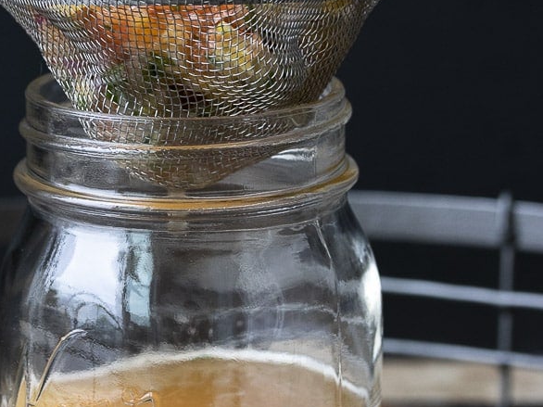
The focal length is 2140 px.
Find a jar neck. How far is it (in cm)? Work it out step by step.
Location: (183, 157)
Edge pixels: (27, 154), (356, 166)
Size in pixels = sqrt((356 - 27)^2 + (166 - 154)^2) = 329 px
Real size: about 6.9 cm
Depth = focal length * real size / size in pixels = 2140 * 6.9 / 329 = 44.9 cm
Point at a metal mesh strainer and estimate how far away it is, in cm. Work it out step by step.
Location: (194, 43)
Edge pixels: (41, 46), (353, 40)
Size in pixels = sqrt((353 - 41)^2 + (46 - 40)^2) = 312 px
Real size: about 6.5 cm
Depth = focal length * real size / size in pixels = 2140 * 6.5 / 312 = 44.6 cm
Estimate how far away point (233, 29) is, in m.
0.43
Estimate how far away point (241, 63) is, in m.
0.44
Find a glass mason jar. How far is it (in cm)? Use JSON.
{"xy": [190, 406], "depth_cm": 45.3}
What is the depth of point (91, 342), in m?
0.46
